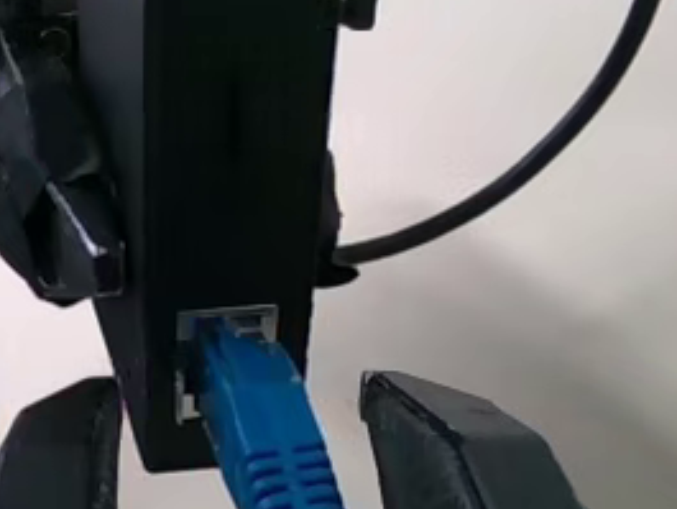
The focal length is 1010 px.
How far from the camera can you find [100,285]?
0.123 meters

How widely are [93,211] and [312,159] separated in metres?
0.028

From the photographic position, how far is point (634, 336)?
28.6cm

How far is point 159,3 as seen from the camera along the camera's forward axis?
107 mm

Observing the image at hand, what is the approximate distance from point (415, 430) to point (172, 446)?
2.17 inches

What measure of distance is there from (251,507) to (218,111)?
0.046 m

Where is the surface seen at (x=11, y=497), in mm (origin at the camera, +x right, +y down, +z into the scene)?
(-23, 17, 69)

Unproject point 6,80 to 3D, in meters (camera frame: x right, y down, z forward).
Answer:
(-0.050, -0.027, 0.149)

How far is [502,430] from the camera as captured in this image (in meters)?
0.083

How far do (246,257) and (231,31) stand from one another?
27 millimetres

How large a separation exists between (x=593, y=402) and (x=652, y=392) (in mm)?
14

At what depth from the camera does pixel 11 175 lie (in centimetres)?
13.8

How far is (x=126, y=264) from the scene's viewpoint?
0.405 feet

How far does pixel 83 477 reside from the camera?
7.1cm

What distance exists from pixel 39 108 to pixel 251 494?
0.069 meters

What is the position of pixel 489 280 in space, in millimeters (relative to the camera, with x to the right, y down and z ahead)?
(44, 8, 320)

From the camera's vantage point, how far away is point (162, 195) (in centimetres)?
11.6

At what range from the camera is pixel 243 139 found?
117 millimetres
